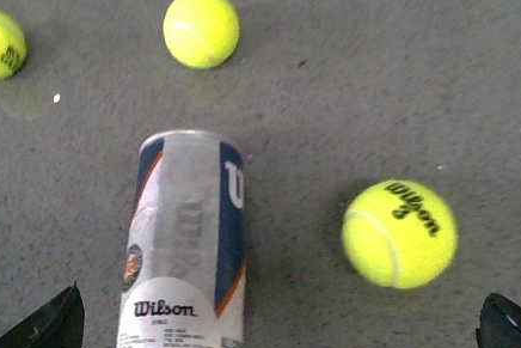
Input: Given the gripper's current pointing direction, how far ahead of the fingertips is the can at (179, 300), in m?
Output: 0.12 metres
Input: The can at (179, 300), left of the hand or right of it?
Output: left
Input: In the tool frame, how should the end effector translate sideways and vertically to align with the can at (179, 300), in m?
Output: 0.04 metres to the left and 0.11 metres down
